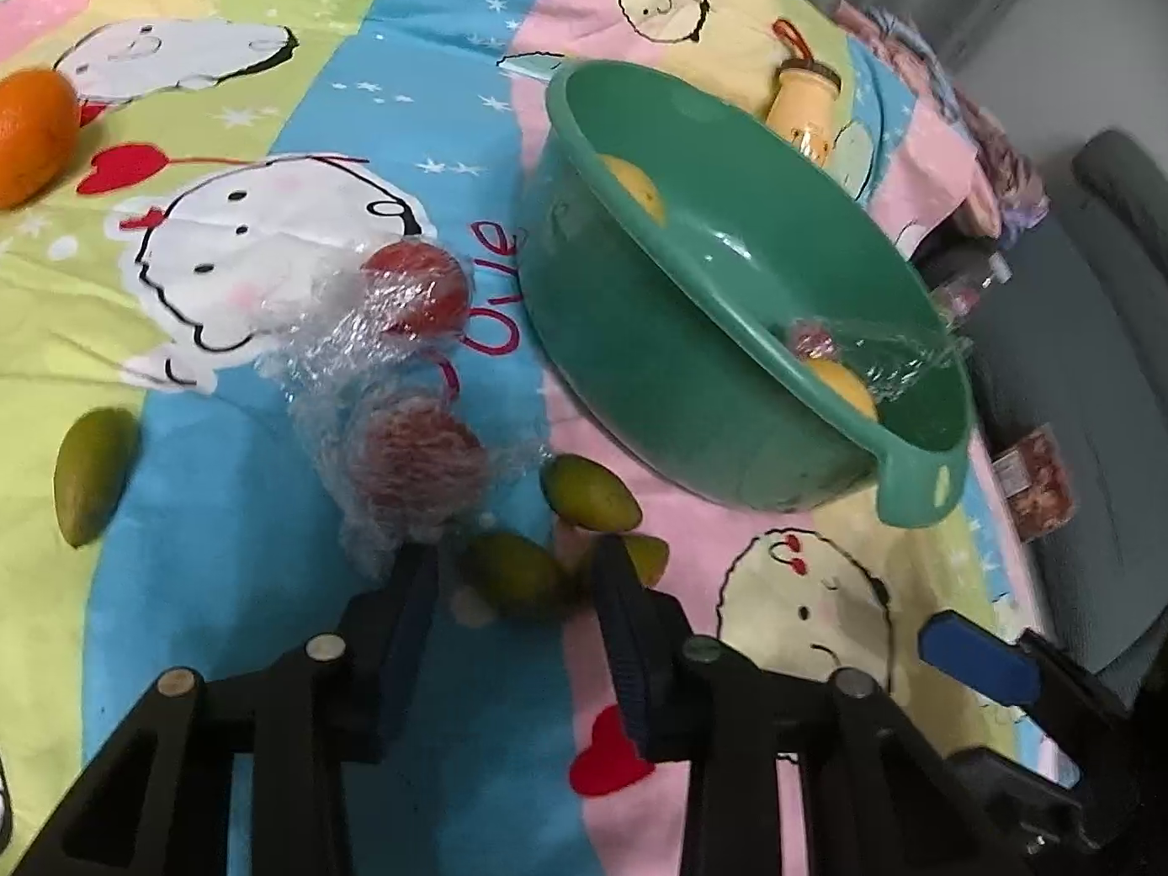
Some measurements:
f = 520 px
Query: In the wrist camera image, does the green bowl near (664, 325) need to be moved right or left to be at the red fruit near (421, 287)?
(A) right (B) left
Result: B
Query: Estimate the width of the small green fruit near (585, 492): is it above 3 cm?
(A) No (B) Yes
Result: A
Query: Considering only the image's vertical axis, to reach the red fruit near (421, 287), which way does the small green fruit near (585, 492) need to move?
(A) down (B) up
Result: B
